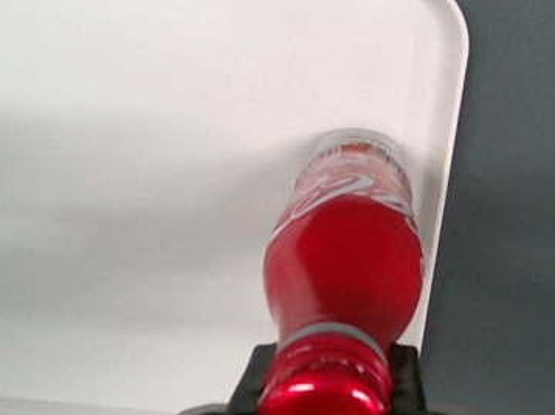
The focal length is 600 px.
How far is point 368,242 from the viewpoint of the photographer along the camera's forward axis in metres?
0.170

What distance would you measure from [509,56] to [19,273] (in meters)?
0.274

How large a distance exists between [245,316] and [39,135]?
13.8 centimetres

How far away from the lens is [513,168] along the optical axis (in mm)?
291

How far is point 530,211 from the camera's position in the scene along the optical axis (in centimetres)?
29.7

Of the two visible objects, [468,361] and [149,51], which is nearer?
[149,51]

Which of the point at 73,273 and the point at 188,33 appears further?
the point at 73,273

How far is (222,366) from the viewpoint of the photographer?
1.118 feet

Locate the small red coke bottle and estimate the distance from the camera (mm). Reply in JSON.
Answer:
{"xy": [344, 251], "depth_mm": 166}

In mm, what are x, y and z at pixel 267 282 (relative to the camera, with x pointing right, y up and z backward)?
(-2, -22, -184)

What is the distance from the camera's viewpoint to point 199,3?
282 mm

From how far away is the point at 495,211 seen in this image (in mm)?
299

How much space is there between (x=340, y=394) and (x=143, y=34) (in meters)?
0.221

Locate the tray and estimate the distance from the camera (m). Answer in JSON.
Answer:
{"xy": [48, 112], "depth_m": 0.306}

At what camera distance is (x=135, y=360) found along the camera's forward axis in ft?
1.132

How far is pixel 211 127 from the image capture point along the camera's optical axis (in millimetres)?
300

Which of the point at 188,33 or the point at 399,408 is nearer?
the point at 399,408

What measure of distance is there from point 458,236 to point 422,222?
0.022 meters

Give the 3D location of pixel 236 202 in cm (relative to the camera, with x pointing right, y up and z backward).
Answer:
(-2.0, 0.3, -31.0)
